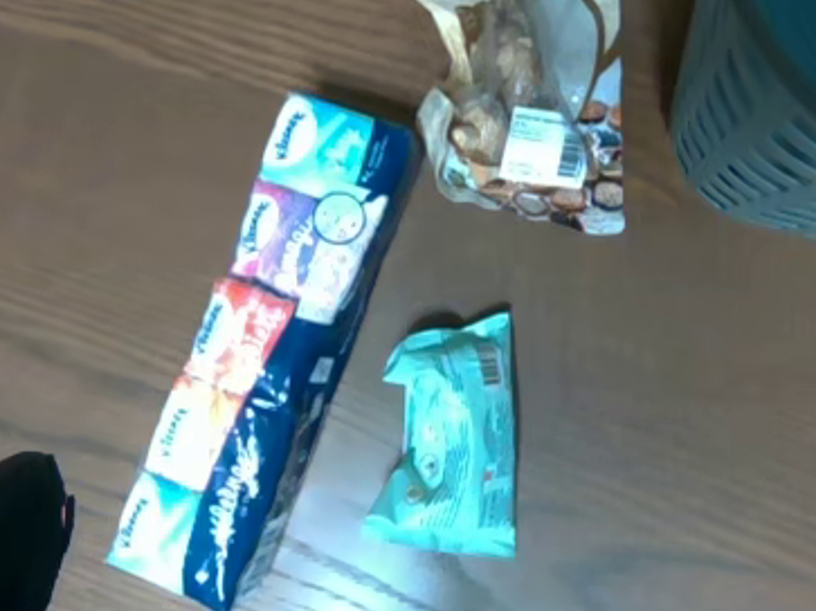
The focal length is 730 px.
To keep a napkin apart from the tissues, which side of the photo, left or right, should it be placed on? right
Which way should the camera pan to bring the tissues to the middle of the frame: right or left? left
